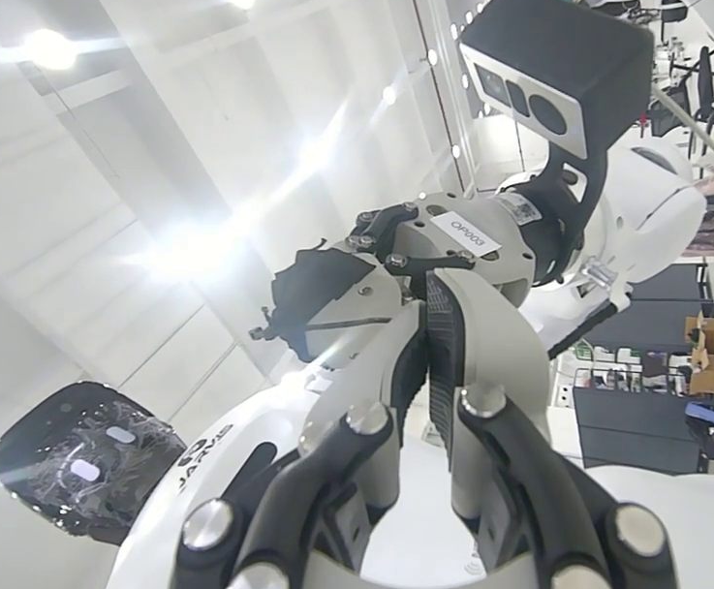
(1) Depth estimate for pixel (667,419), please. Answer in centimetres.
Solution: 345
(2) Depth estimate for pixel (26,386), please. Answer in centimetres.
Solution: 335
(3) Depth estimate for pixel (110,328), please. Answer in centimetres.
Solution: 345
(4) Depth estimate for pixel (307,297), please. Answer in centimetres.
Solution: 21
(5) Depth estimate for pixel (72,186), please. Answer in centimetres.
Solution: 322
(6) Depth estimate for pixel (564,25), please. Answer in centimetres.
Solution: 17
